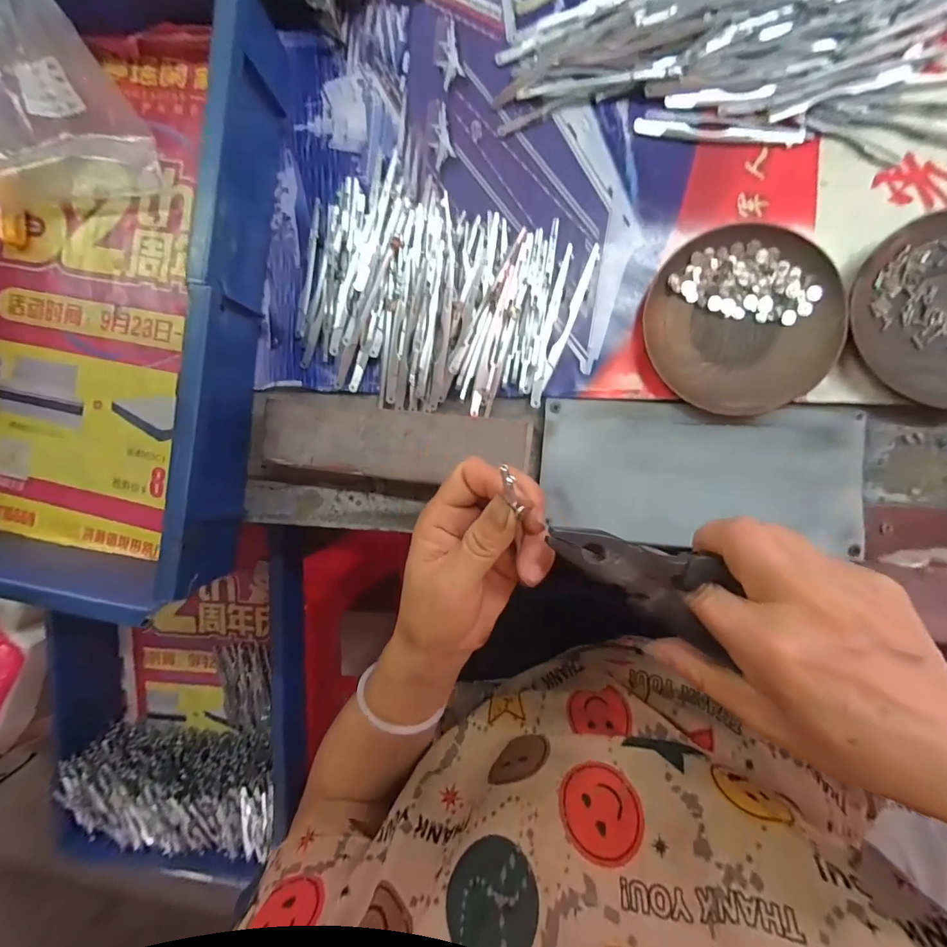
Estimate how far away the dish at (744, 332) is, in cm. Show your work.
Opposite edges: (641, 319), (848, 319)
Actual size: about 13.2 cm
Size in the image = 848 - 641 = 207 px
Focal length: about 430 px
Depth = focal length * actual size / size in the image = 430 * 13.2 / 207 = 27.4 cm
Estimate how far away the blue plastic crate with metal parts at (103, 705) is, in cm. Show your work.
Opposite edges: (238, 569), (238, 893)
Actual size: about 37.8 cm
Size in the image = 893 - 569 = 324 px
Depth = focal length * actual size / size in the image = 430 * 37.8 / 324 = 50.2 cm
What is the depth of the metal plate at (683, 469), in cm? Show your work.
Opposite edges: (539, 473), (863, 483)
Actual size: about 21.4 cm
Size in the image = sqrt((863 - 539)^2 + (483 - 473)^2) = 324 px
Depth = focal length * actual size / size in the image = 430 * 21.4 / 324 = 28.4 cm
